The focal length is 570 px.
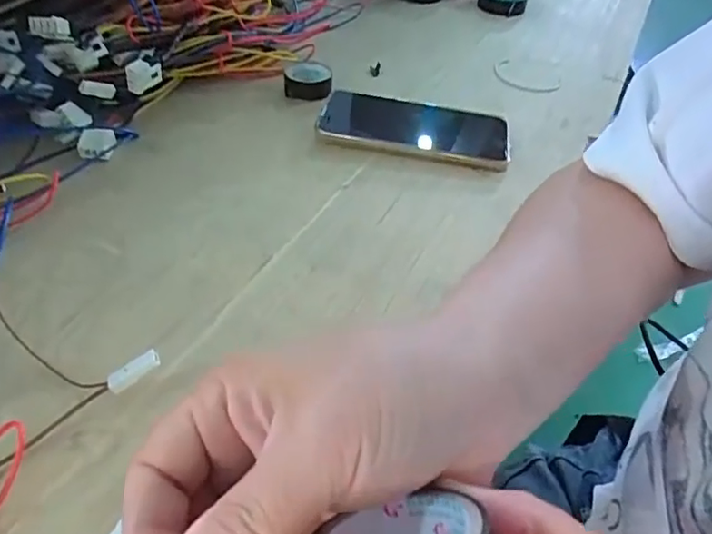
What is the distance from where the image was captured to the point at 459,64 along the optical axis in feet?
2.05

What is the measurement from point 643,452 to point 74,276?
350 mm

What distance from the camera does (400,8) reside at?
2.340ft

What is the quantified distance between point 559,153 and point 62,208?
1.347ft

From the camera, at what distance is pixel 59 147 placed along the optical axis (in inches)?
17.39

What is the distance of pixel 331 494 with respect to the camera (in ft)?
0.45

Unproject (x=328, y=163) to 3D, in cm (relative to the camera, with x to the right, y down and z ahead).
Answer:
(-2.3, -8.5, 46.2)

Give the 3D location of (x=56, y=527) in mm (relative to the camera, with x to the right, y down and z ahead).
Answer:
(-129, 112, 244)

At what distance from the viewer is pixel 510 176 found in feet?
1.50

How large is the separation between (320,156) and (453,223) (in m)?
0.13

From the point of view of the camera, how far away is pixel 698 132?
9.41 inches

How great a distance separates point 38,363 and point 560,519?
0.27 metres

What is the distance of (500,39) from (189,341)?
544 mm

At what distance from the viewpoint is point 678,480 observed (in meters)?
0.23

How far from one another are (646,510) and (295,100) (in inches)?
16.42

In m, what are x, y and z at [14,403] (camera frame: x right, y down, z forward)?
(-0.171, 0.068, 0.283)

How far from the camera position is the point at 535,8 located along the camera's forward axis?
77.1 cm

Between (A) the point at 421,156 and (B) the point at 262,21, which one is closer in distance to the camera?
(A) the point at 421,156

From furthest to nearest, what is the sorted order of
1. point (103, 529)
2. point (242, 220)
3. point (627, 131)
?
point (242, 220) → point (627, 131) → point (103, 529)

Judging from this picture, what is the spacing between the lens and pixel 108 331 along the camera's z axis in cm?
31.9

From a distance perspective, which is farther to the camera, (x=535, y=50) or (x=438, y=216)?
(x=535, y=50)

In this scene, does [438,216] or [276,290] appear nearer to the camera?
[276,290]

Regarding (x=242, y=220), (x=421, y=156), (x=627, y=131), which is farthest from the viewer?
(x=421, y=156)
